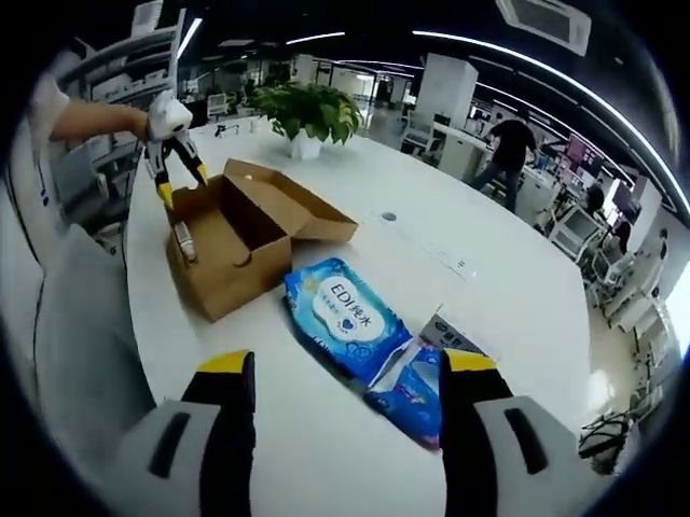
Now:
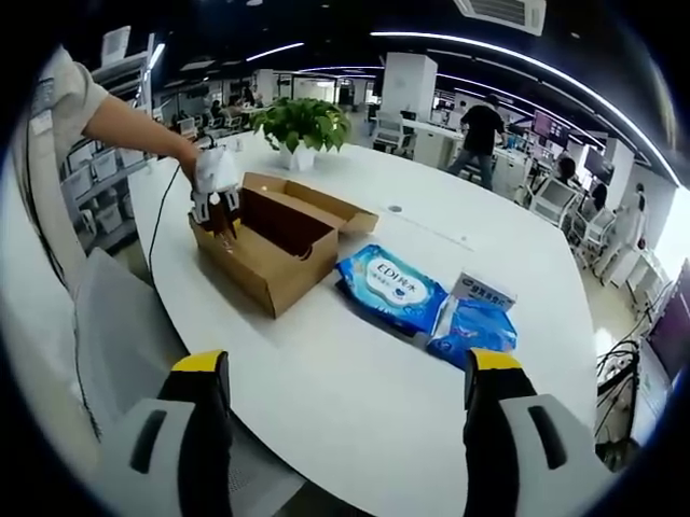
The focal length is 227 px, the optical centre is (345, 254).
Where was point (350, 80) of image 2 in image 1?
[390, 77]
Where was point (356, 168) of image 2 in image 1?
[365, 165]
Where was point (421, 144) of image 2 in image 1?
[448, 151]
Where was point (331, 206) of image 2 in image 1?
[310, 204]
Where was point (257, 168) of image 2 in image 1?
[258, 154]
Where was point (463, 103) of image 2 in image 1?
[499, 116]
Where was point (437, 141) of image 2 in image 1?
[466, 150]
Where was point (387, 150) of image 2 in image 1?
[415, 151]
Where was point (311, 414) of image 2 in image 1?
hidden
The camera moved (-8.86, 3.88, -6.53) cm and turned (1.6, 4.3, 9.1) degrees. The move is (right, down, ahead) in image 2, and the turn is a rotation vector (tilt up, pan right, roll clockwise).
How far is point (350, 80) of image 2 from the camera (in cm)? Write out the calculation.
Match in image 1: (390, 77)
Lens distortion: too large to triangulate
Estimated depth ≈ 503.2 cm
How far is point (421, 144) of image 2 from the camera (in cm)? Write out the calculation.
Match in image 1: (448, 151)
Lens distortion: too large to triangulate
Estimated depth ≈ 282.0 cm
